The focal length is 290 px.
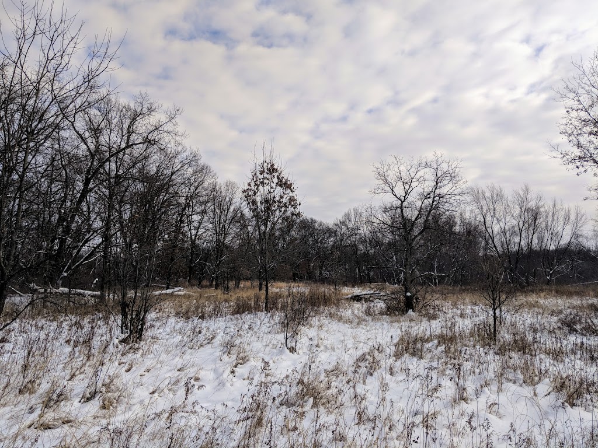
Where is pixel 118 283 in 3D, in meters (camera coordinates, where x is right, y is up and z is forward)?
(-4.71, -1.56, 7.60)

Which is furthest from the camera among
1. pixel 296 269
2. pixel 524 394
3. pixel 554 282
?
pixel 296 269

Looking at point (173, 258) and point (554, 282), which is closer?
point (173, 258)

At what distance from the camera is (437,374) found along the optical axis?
17.3 feet

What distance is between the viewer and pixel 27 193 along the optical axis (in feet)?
18.2

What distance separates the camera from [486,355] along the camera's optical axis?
6.34 m

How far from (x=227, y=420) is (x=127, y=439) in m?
1.11

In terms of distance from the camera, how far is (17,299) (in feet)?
41.3

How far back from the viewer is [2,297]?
12.3 ft

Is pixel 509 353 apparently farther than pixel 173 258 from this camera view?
No

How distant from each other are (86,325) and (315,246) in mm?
46696

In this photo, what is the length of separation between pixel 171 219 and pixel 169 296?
917 cm

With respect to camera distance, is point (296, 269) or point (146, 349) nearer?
point (146, 349)

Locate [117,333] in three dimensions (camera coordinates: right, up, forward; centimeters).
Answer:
(-438, -266, 705)

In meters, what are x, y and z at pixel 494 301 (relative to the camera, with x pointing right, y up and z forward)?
(5.63, -2.24, 8.38)

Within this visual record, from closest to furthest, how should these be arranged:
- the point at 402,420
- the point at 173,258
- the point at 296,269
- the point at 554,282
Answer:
1. the point at 402,420
2. the point at 173,258
3. the point at 554,282
4. the point at 296,269

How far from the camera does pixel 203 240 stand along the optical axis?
99.0 feet

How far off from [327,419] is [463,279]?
4518cm

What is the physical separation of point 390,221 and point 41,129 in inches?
495

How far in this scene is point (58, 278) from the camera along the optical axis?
12102 millimetres

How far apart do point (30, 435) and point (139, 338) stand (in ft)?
12.8

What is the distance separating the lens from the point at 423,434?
3.44m

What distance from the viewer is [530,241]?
35031mm
